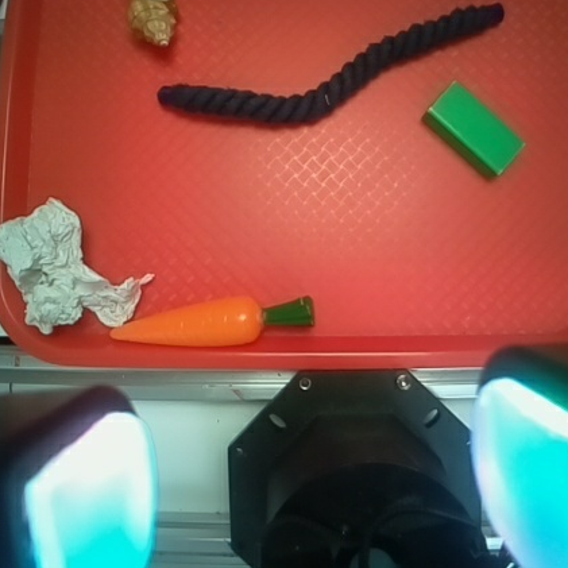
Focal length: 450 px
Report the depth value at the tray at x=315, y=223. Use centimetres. around 28.4 cm
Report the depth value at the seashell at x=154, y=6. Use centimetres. around 25.9 cm
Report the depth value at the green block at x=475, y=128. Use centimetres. around 27.6 cm
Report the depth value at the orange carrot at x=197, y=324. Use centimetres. around 26.4 cm
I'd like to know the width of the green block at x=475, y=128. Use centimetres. around 3.2 cm
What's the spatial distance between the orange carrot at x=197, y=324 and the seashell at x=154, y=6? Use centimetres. around 19.3 cm
